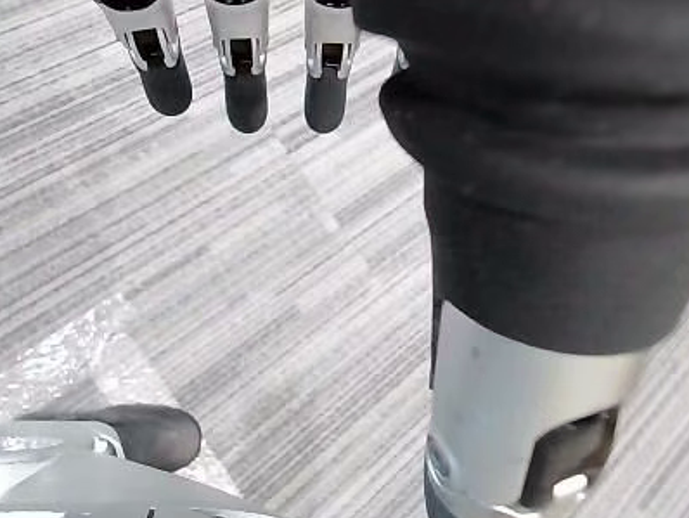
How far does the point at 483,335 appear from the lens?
0.071 metres

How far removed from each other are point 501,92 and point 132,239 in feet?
1.750

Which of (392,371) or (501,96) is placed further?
(392,371)

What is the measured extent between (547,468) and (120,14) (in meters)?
0.135

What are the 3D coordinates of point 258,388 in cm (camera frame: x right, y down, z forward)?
(-9.4, 14.1, 56.3)

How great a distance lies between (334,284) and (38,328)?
0.314 m

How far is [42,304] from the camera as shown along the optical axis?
0.491 metres

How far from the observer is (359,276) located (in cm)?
62.9

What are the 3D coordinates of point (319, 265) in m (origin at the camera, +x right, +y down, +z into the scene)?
(-0.030, 0.008, 0.612)

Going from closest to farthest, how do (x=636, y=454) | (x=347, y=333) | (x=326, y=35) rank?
(x=326, y=35) < (x=347, y=333) < (x=636, y=454)

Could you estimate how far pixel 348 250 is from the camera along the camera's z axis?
629 mm

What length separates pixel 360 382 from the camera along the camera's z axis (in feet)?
1.994

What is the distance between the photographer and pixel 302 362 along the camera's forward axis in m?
0.585

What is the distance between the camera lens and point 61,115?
524 millimetres

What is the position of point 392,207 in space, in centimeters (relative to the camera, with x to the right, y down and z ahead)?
(5.8, -6.5, 66.3)

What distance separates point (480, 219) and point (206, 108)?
57.9 centimetres

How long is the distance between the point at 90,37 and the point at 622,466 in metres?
0.876

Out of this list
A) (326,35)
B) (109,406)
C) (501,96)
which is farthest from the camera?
(109,406)

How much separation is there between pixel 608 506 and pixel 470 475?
80.5cm

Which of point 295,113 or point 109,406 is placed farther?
point 295,113

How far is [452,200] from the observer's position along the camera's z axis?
0.065 meters

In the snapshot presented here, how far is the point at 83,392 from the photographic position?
0.493 meters
